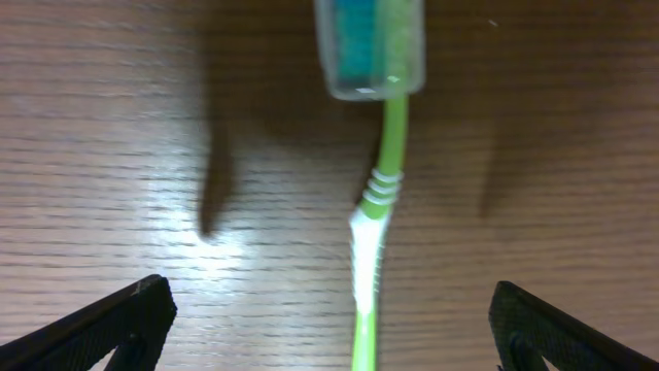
Measured from the fingertips in the gripper frame, the toothbrush at (369,29) lies 11 millimetres right, 72 millimetres up and 24 millimetres forward.
